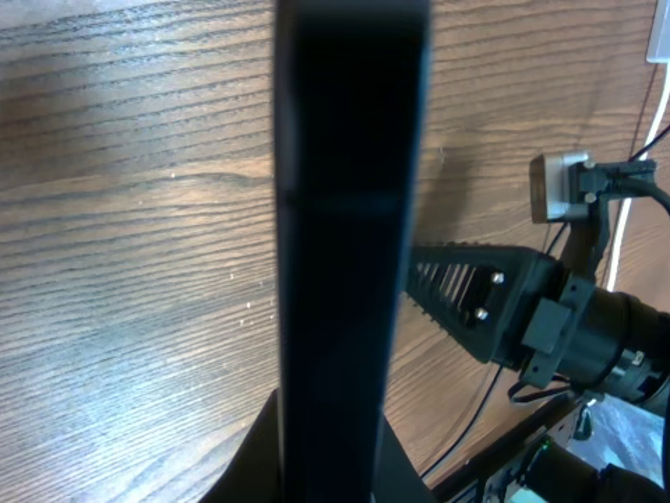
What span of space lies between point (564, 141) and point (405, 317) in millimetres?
227

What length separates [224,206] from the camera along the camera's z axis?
9.16 inches

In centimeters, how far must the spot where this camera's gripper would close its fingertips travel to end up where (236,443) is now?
22.2

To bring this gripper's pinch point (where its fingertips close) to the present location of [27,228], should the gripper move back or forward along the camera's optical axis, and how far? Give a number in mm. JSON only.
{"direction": "forward", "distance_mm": 85}

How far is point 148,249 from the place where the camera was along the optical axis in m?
0.215

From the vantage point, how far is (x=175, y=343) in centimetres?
23.9

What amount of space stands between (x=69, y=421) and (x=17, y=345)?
0.164ft

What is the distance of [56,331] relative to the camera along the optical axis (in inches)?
7.85

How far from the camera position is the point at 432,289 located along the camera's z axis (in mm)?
264

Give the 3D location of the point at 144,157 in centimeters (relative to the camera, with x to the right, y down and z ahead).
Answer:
(-8.6, -4.3, 20.0)

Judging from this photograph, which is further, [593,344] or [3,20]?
[593,344]

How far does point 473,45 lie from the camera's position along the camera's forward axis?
31.0 cm

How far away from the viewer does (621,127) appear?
19.22 inches

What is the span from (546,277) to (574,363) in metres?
0.054

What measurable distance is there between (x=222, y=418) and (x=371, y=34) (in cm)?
27.6

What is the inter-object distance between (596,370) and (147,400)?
0.248 m

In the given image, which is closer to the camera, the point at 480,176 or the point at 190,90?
the point at 190,90

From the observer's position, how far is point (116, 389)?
226 millimetres

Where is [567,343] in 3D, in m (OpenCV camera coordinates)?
(0.122, 0.048, 0.245)

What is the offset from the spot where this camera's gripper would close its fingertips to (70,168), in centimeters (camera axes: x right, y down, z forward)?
(-10.4, -6.9, 8.8)

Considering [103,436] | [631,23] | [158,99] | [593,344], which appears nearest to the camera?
[158,99]

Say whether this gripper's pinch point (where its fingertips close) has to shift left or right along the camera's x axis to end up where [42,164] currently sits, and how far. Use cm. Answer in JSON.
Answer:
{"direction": "left", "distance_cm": 11.2}

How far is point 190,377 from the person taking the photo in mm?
252

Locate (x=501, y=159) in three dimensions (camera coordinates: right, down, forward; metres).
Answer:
(0.133, -0.073, 0.371)

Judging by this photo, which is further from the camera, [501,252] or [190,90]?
[501,252]

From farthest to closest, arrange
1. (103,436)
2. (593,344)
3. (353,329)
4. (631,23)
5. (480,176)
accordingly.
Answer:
(631,23) > (480,176) > (593,344) > (103,436) > (353,329)

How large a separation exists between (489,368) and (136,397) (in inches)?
14.15
